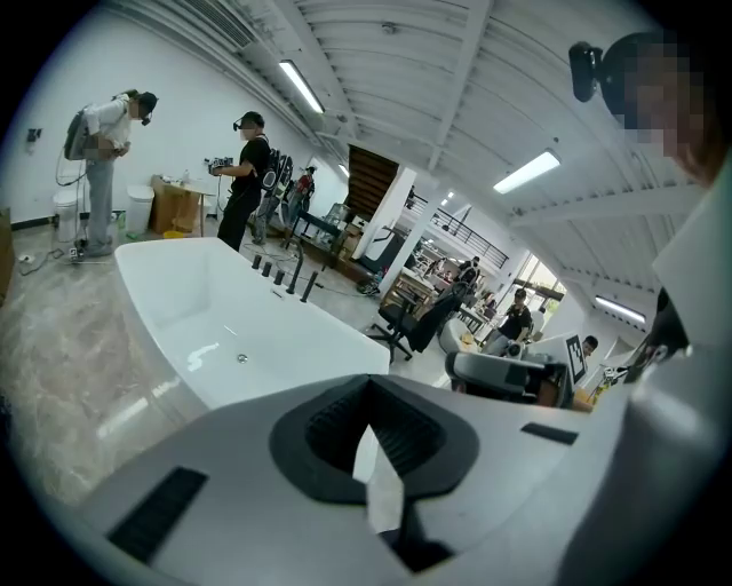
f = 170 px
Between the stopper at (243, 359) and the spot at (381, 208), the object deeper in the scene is the spot at (381, 208).
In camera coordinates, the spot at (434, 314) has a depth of 4.8 ft.
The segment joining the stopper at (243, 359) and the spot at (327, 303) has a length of 4.5 ft.
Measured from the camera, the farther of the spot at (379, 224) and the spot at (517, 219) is the spot at (379, 224).
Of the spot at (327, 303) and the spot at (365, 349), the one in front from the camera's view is the spot at (365, 349).
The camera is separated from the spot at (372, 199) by 14.1 ft.
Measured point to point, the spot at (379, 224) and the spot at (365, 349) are 10.8 ft apart.
